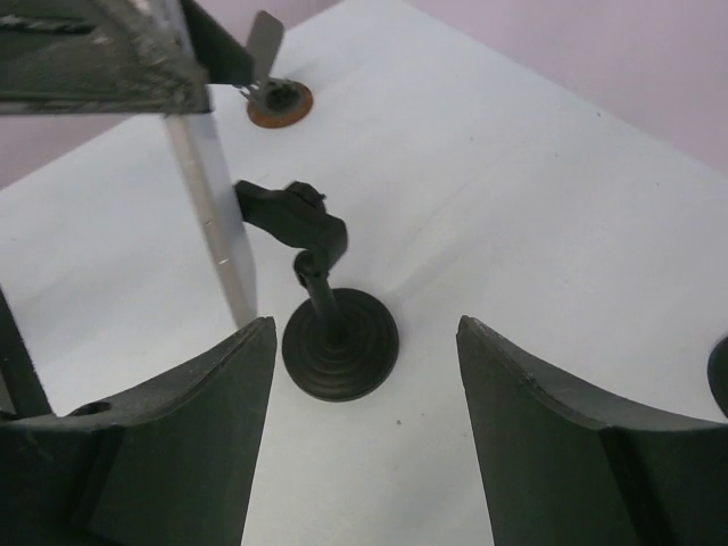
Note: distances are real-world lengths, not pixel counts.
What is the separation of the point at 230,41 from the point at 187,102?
8.0 cm

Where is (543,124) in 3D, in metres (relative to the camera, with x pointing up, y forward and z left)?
(0.191, 0.554, -0.218)

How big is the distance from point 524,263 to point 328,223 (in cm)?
27.9

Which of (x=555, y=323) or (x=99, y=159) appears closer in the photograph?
(x=555, y=323)

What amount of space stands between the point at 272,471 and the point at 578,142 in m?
0.495

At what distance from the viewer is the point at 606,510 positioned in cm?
6.1

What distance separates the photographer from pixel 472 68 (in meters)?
0.623

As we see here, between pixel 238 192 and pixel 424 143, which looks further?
pixel 424 143

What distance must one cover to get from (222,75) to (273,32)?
1.260ft

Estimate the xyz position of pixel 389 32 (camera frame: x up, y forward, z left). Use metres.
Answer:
(0.380, 0.687, -0.032)

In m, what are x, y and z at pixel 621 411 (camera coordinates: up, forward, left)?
(-0.022, 0.073, -0.042)

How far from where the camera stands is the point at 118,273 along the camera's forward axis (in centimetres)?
50.3

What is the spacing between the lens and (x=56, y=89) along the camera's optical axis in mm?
130

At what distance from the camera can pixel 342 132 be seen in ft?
1.912

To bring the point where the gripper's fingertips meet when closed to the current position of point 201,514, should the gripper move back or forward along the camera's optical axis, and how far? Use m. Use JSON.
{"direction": "back", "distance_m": 0.064}

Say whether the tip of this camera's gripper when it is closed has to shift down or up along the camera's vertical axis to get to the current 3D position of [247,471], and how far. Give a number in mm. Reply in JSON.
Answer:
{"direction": "down", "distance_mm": 35}

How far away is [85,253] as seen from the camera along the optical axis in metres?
0.522

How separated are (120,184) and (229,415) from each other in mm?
577

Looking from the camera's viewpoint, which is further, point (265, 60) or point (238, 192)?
point (265, 60)

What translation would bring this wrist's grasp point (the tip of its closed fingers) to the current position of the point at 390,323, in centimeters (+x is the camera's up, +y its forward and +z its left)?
(-2.8, 27.5, -2.2)

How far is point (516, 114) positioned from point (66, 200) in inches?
23.32

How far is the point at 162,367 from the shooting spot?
0.439 metres

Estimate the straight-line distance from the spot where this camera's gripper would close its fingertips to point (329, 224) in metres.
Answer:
0.109

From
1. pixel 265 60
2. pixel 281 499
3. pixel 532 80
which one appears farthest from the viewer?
pixel 532 80

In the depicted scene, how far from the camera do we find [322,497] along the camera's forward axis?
1.198ft

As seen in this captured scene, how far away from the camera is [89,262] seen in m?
0.515

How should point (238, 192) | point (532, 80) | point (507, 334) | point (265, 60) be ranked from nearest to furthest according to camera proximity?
point (238, 192) < point (507, 334) < point (265, 60) < point (532, 80)
